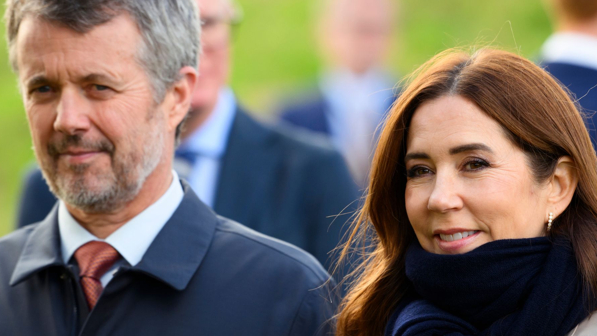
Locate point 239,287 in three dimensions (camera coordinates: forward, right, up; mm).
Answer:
(4934, -185, -371)

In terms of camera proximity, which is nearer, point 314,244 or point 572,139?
point 572,139

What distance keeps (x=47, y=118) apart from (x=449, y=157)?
1330 mm

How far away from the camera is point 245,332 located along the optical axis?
4766 mm

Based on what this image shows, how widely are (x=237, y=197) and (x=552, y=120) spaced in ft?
9.82

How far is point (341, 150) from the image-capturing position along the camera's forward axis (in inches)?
471

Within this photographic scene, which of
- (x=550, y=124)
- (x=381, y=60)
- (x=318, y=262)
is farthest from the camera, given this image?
(x=381, y=60)

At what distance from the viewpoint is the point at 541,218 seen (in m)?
4.49

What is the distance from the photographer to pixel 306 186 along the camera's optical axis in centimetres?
745

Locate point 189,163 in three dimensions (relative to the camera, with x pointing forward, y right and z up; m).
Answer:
(7.83, -0.54, 0.02)

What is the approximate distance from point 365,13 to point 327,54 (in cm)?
147

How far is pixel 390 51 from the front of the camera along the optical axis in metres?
17.9

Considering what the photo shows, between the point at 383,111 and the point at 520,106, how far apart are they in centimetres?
800

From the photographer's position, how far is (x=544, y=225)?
14.8ft

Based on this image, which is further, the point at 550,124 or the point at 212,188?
the point at 212,188

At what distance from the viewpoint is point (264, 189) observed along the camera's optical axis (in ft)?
24.4

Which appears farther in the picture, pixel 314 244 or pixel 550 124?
pixel 314 244

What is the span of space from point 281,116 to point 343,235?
15.5 feet

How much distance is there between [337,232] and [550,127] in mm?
2753

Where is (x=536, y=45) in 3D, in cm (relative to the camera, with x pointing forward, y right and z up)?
(1936, 290, 150)

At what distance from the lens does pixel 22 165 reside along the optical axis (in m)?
17.6

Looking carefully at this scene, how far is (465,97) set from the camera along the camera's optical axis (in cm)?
457

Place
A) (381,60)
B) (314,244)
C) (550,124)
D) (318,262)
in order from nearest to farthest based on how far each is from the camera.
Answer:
1. (550,124)
2. (318,262)
3. (314,244)
4. (381,60)
